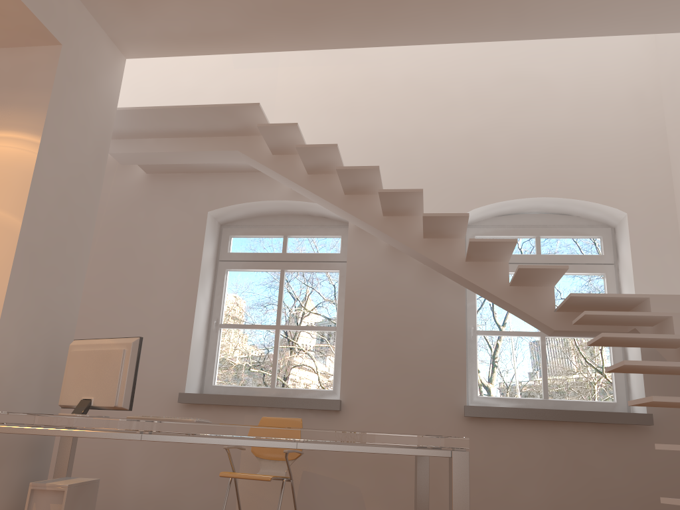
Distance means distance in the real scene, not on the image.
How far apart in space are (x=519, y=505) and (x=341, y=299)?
2.16 meters

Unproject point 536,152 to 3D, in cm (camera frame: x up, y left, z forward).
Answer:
(89, -170, 509)

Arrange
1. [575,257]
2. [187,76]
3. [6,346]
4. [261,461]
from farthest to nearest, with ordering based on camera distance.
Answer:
[187,76]
[575,257]
[261,461]
[6,346]

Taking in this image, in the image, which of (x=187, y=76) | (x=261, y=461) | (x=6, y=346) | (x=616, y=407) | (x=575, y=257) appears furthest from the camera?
(x=187, y=76)

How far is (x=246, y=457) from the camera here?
4.66 metres

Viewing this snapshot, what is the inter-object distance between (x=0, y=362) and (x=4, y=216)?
829 millimetres

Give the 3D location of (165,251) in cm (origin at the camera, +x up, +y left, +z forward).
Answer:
(3, 157, 531)

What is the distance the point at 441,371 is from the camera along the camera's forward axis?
4647 mm

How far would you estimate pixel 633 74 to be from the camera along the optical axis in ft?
17.0

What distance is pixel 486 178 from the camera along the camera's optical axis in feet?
16.7

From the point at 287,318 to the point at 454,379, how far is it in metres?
2.97

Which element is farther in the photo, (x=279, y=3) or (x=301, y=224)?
(x=301, y=224)

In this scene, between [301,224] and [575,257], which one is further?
[301,224]

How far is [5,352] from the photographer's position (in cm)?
324

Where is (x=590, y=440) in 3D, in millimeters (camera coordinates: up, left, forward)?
(-1369, -1849, 4342)

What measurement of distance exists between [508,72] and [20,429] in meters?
4.71

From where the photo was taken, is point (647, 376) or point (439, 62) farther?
point (439, 62)

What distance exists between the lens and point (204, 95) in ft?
18.9

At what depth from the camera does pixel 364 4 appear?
3.80 meters

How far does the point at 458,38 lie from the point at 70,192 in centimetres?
280

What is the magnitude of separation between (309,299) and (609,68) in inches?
158

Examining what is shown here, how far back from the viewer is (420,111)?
5.37 meters

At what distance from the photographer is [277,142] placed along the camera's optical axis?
448 centimetres
